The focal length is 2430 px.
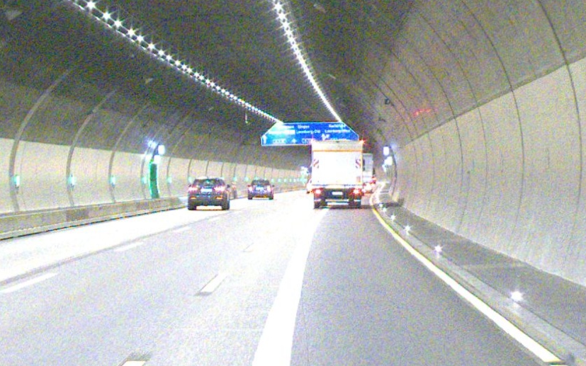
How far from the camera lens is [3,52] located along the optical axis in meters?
80.0

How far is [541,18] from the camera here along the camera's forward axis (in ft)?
123

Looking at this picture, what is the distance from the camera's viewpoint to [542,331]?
78.4 feet

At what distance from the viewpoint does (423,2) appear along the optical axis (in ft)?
182

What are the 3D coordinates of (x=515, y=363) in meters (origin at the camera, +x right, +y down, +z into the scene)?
(1.80, 1.45, 19.64)

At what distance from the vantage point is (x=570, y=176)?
126ft

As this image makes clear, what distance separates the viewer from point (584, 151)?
120ft

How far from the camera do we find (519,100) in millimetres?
47537

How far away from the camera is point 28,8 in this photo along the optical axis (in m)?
74.0

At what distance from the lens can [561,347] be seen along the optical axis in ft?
70.3
